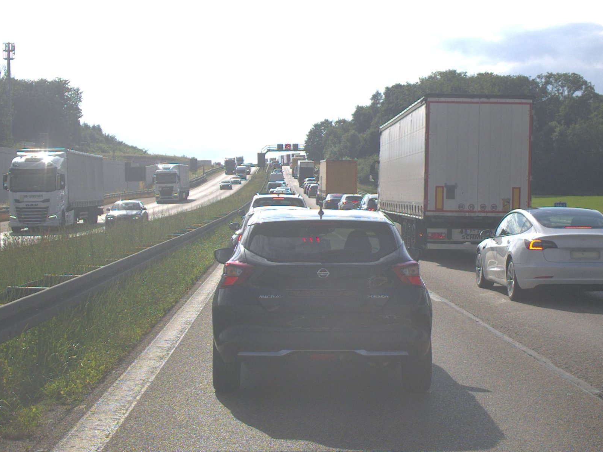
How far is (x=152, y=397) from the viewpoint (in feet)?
33.3

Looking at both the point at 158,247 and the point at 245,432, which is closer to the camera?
the point at 245,432

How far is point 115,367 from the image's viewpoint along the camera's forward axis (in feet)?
38.6

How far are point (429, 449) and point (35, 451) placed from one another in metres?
2.44

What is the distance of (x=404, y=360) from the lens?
31.7ft

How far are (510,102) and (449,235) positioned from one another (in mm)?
3442

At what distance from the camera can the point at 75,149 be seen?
220ft

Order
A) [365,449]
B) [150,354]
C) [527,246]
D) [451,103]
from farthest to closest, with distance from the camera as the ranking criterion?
1. [451,103]
2. [527,246]
3. [150,354]
4. [365,449]

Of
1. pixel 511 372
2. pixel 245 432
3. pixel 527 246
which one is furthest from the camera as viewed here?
pixel 527 246

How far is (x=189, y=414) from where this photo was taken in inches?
370

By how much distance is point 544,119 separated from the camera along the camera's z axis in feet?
98.9

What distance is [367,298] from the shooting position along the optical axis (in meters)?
9.79

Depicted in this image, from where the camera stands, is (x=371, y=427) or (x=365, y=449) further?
(x=371, y=427)

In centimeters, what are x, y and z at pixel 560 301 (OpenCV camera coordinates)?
(397, 114, 1980)

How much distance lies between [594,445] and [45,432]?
357cm

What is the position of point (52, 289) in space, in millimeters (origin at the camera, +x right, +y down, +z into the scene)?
(-2347, 599, 12185)

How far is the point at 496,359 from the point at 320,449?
495cm

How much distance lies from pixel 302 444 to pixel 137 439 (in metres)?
1.09

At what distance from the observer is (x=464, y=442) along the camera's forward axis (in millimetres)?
8388

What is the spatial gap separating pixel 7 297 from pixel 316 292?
3264mm

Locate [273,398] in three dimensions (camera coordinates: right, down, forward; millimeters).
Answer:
(-218, 1346, 10125)

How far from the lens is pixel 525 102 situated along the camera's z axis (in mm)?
30492

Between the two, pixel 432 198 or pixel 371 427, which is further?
pixel 432 198
